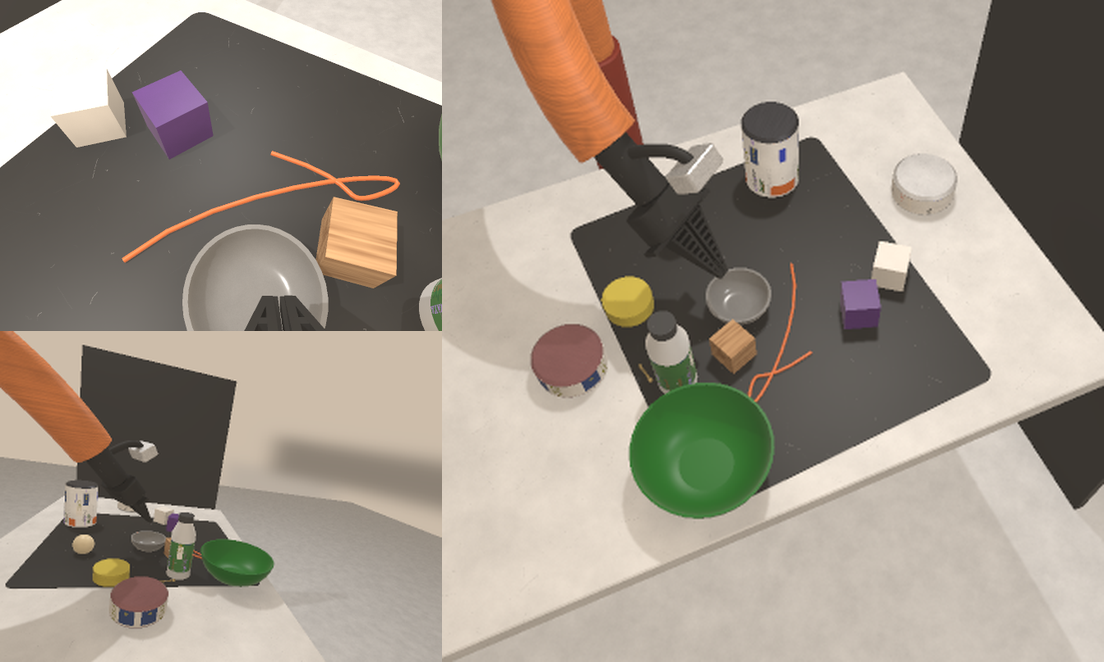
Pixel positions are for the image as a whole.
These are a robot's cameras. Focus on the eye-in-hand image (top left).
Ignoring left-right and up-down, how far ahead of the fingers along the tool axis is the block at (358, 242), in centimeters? 5.0 cm more.
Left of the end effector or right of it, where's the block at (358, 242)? I'm going with right.
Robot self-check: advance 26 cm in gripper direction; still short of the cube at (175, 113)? no
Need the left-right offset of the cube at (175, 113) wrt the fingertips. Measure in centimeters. Best guess: 6.6 cm left.
